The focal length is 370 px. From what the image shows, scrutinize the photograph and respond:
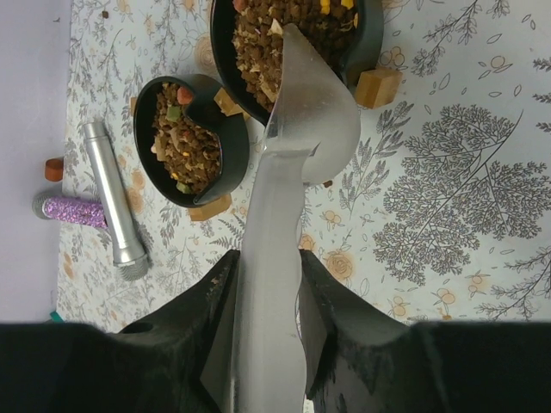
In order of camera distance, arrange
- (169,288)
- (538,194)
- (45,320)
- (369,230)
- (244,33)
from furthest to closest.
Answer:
(45,320) > (169,288) > (369,230) > (244,33) > (538,194)

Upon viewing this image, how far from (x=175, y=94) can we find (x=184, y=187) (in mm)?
95

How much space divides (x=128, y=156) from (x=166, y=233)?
118 mm

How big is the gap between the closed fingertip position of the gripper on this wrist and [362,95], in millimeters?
146

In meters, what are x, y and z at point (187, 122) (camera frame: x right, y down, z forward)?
(-0.080, -0.076, 0.338)

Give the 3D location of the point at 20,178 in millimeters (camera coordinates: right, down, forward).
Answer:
(-430, -47, 617)

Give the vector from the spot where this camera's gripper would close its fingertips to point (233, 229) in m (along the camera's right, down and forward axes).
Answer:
(-0.046, 0.007, 0.285)

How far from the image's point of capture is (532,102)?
230 mm

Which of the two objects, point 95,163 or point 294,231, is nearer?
point 294,231

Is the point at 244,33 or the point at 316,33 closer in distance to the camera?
the point at 316,33

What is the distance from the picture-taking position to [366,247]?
0.337m

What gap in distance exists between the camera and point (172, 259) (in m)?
0.535

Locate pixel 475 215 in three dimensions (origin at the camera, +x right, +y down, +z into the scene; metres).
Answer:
(0.146, 0.007, 0.273)

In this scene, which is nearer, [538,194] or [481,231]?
[538,194]

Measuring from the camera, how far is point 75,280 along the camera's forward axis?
79.6 centimetres

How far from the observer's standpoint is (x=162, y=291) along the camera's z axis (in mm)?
585

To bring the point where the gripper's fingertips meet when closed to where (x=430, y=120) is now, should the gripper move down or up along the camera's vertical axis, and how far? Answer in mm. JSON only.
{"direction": "up", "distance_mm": 82}

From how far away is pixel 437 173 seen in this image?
27.8 centimetres

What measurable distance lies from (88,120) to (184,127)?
11.14 inches

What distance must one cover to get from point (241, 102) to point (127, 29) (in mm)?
225

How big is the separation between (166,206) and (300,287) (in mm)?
403

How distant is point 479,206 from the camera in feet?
0.883

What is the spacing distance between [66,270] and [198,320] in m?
0.865

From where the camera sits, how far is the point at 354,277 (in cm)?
35.6

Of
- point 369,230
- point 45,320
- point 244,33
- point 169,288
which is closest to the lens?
point 244,33

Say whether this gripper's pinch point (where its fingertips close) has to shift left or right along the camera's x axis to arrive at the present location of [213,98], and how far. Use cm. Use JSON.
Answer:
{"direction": "left", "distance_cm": 5.2}

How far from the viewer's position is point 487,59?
9.30 inches
